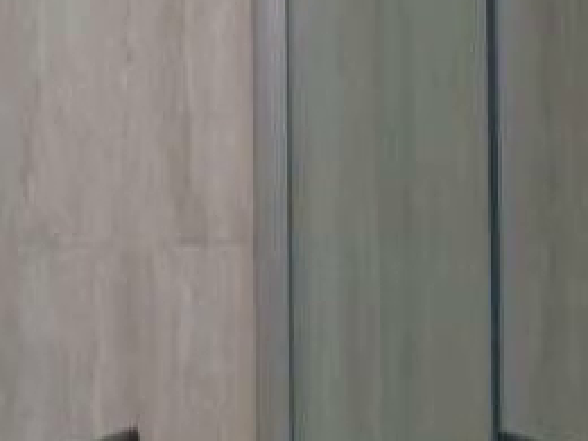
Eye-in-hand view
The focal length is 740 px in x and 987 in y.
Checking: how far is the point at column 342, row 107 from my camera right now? 891 millimeters
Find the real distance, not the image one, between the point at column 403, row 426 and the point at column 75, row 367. 388 millimeters
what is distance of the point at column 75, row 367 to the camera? 777 millimeters
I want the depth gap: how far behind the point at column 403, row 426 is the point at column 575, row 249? 138 millimeters
